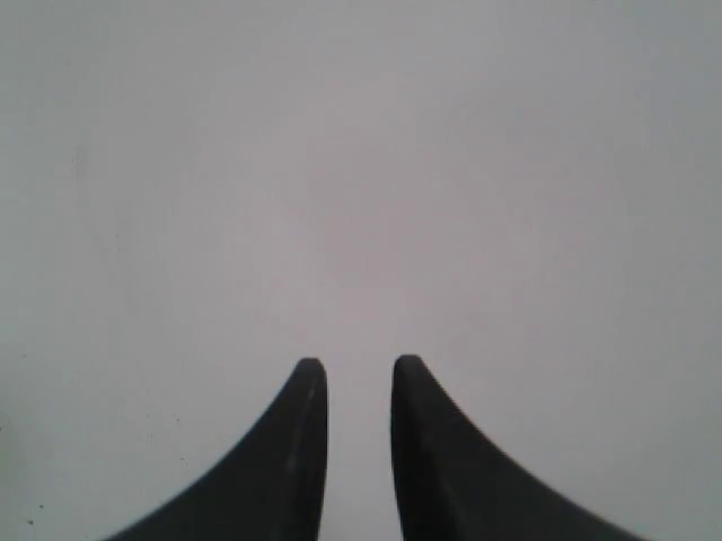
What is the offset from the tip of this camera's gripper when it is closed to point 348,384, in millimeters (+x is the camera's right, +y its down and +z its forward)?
(-9, 144, 561)

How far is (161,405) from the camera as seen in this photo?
726 mm

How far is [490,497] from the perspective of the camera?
0.223 ft

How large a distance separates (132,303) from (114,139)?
22.7cm

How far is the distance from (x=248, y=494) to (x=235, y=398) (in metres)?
0.67

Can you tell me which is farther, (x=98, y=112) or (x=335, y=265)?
(x=98, y=112)

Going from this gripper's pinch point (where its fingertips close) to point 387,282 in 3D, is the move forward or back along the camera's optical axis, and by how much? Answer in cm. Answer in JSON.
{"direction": "forward", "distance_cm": 56.2}

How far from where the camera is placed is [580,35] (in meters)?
0.65

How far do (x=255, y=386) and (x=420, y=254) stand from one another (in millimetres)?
265

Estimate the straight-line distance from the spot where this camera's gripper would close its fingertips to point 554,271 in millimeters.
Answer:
566

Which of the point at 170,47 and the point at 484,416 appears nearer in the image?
the point at 484,416

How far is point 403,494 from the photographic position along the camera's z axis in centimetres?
10.5

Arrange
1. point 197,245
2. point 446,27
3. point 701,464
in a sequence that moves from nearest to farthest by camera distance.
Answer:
point 701,464 → point 446,27 → point 197,245

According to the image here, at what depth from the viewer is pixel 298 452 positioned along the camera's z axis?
80mm

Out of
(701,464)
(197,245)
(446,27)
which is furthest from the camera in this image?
(197,245)

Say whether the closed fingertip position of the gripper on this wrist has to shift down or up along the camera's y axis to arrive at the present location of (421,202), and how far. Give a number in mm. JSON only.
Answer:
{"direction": "up", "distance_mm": 79}

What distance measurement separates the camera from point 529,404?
2.089ft

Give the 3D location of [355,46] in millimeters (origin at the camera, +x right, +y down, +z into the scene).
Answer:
(1, -245, 712)

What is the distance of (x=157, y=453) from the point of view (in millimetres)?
723

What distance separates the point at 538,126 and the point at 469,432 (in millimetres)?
624

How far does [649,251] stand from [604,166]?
10.6 centimetres

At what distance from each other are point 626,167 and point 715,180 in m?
0.09

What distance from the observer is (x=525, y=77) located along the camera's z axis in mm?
666

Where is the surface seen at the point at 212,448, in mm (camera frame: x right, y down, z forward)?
(-180, 264, 708)

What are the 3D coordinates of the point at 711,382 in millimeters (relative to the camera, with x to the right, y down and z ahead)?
(380, 153, 600)

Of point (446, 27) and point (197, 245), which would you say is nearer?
point (446, 27)

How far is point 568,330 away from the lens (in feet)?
2.08
